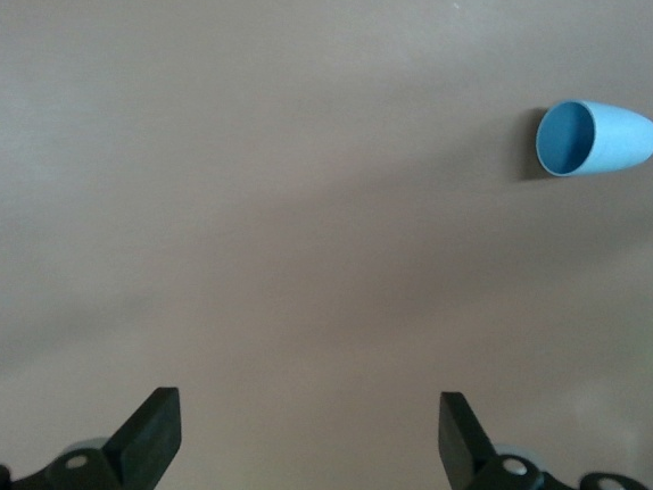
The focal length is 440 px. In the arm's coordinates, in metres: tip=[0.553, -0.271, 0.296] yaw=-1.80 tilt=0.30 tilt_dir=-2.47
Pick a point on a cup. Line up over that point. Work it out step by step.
Cup: pixel (605, 148)
Going straight down, the gripper lands at: (256, 234)
Gap right in the picture ≈ 0.340 m
Gap up in the picture ≈ 0.079 m
Picture right, in the arm's axes = (cos(yaw), sin(yaw)) = (cos(-1.80), sin(-1.80)) = (-0.227, -0.974)
Picture up, in the arm's axes = (-sin(yaw), cos(yaw)) = (0.974, -0.227)
Move = gap right × picture right + gap up × picture up = 0.340 × (-0.227, -0.974) + 0.079 × (0.974, -0.227) = (0.000, -0.349) m
New position = tip + move = (0.553, -0.271) + (0.000, -0.349) = (0.553, -0.620) m
Length of the move = √(0.000² + (-0.349)²) = 0.349 m
Lined up before moving (within 0.02 m)? 0.349 ≥ 0.02, so no
